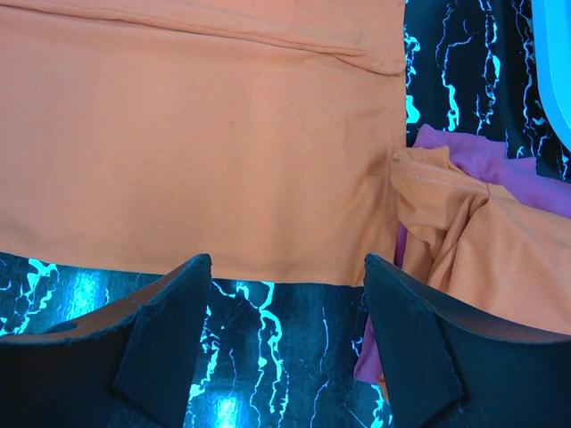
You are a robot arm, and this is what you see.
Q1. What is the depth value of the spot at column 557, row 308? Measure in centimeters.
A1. roughly 24.4 cm

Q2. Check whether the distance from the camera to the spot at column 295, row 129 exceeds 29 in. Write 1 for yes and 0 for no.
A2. 0

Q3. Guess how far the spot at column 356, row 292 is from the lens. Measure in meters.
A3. roughly 0.310 m

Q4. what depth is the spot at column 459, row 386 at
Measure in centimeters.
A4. roughly 6.7 cm

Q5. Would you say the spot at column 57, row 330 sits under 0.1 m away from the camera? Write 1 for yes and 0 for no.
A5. 1

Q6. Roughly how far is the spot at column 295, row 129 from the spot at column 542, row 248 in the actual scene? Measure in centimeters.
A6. roughly 21.2 cm

